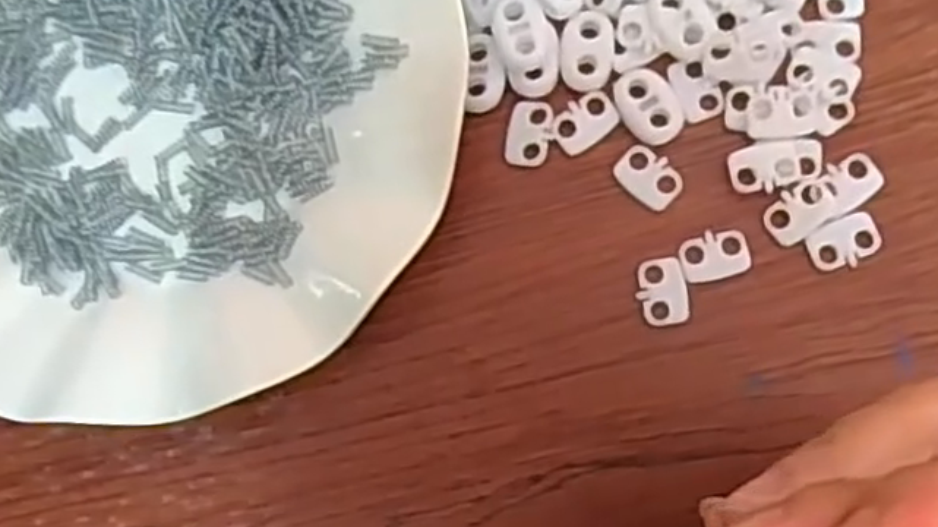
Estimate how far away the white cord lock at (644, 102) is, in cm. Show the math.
Edge pixels: (630, 70), (667, 143)
Real size ~ 2.3 cm
Apparent size = sqrt((667 - 630)**2 + (143 - 70)**2) = 82 px
Focal length ~ 970 px
Distance = focal length * real size / apparent size = 970 * 2.3 / 82 = 27.2 cm
